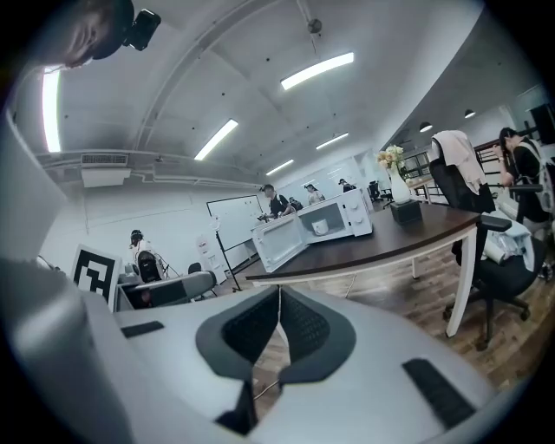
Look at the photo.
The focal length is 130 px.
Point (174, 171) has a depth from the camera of 286 cm.
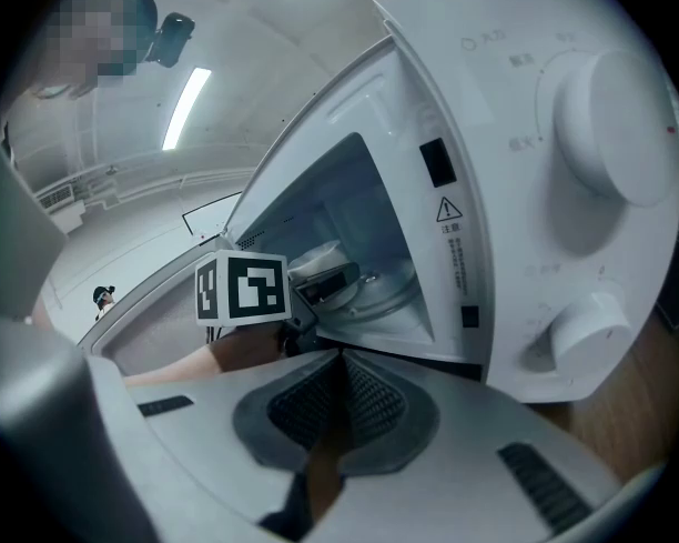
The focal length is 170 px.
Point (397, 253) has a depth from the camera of 37 cm.
